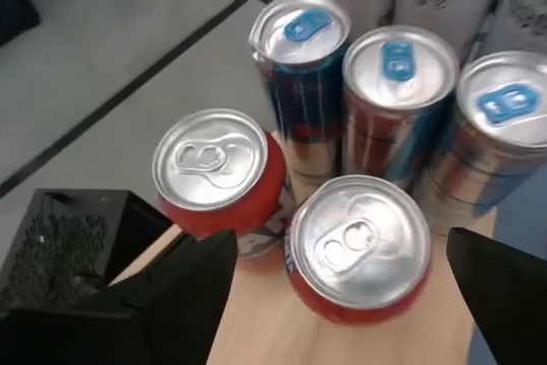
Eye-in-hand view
Measuring each object's horizontal distance from the right edge of the image, which is closer, the blue can located at <301, 29> or the silver can located at <522, 115>?
(A) the blue can
(B) the silver can
Answer: B
To have a horizontal scan of the image reach the blue can located at <301, 29> only after the silver can located at <522, 115>, should it begin at the right or left edge?
(A) right
(B) left
Answer: A
